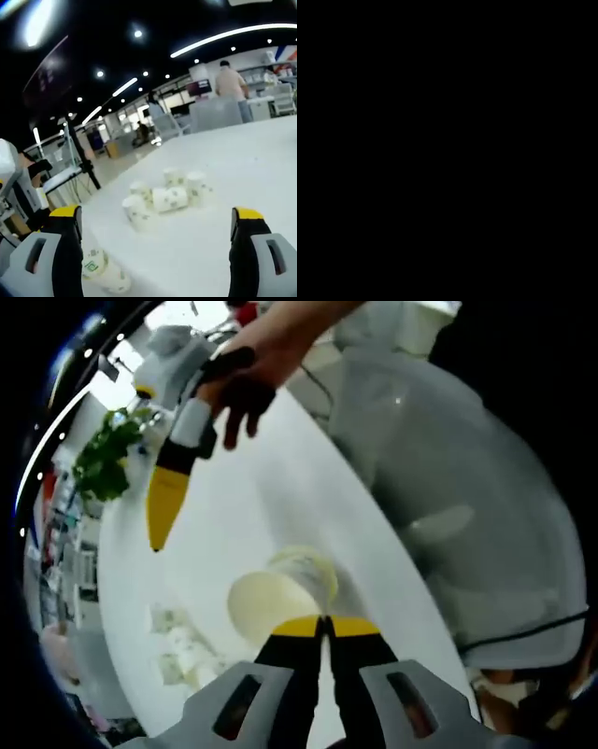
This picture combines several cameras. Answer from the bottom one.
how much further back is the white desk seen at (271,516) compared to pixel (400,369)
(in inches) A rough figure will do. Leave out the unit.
5
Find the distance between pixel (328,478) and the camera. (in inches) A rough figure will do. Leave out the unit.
11
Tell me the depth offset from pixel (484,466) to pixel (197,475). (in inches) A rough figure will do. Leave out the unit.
9
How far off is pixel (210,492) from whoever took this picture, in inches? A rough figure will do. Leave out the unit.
13
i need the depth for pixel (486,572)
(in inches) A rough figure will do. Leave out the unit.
6
